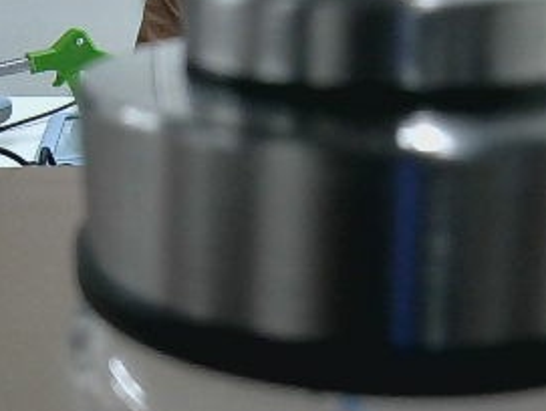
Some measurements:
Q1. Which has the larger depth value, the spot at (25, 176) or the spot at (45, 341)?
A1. the spot at (25, 176)

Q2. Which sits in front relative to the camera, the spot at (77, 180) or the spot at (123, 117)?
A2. the spot at (123, 117)

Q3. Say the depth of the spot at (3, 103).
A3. 114.2 centimeters

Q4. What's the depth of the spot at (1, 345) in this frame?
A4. 39.9 centimeters

